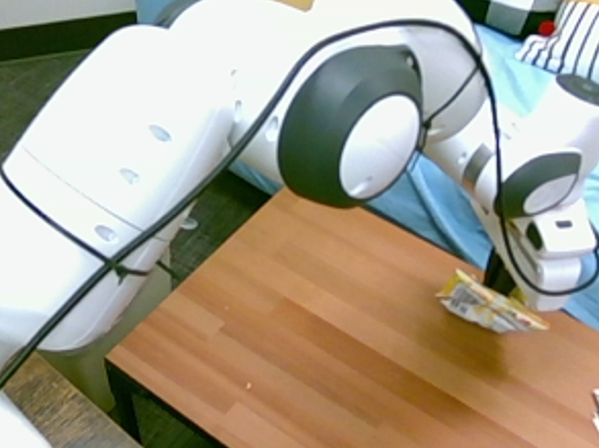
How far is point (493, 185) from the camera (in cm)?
80.5
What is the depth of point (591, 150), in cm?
83.5
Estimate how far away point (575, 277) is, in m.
0.895
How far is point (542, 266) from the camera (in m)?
0.889
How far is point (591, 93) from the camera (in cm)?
81.4
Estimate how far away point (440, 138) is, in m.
0.642
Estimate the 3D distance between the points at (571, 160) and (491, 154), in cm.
8.1
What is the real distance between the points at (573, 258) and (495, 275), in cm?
14.4
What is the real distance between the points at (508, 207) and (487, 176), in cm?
3.8
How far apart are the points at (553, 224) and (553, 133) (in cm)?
12.9
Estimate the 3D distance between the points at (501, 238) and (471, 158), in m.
0.210
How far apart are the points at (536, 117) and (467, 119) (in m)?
0.225
